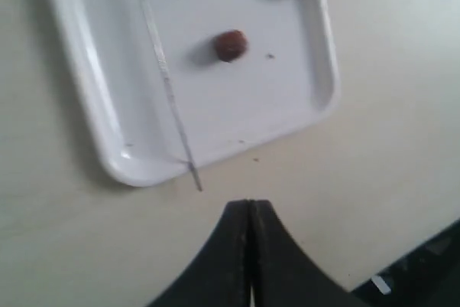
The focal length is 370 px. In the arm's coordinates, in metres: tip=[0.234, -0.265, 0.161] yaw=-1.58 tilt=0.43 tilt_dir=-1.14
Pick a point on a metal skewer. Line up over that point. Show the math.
Metal skewer: at (147, 8)
Spot straight below the gripper: (156, 133)
Error right in the image ≈ -0.002 m
Error up in the image ≈ 0.087 m
Image right, in the arm's axes = (cos(yaw), sin(yaw)) = (cos(-1.58), sin(-1.58)) = (-0.009, -1.000)
Image up, in the arm's axes = (-sin(yaw), cos(yaw)) = (1.000, -0.009)
Move = error right × image right + error up × image up = -0.002 × (-0.009, -1.000) + 0.087 × (1.000, -0.009) = (0.087, 0.001) m
New position = tip + move = (0.234, -0.265) + (0.087, 0.001) = (0.321, -0.264) m
Distance to move = √(0.087² + 0.001²) = 0.087 m
Lined up before moving (within 0.02 m)? 0.087 ≥ 0.02, so no
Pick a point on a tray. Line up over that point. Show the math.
Tray: at (238, 105)
Spot straight below the gripper: (156, 133)
Error right in the image ≈ 0.064 m
Error up in the image ≈ 0.018 m
Image right, in the arm's axes = (cos(yaw), sin(yaw)) = (cos(-1.58), sin(-1.58)) = (-0.009, -1.000)
Image up, in the arm's axes = (-sin(yaw), cos(yaw)) = (1.000, -0.009)
Move = error right × image right + error up × image up = 0.064 × (-0.009, -1.000) + 0.018 × (1.000, -0.009) = (0.017, -0.064) m
New position = tip + move = (0.234, -0.265) + (0.017, -0.064) = (0.251, -0.329) m
Distance to move = √(0.017² + (-0.064)²) = 0.066 m
Lined up before moving (within 0.02 m)? 0.066 ≥ 0.02, so no
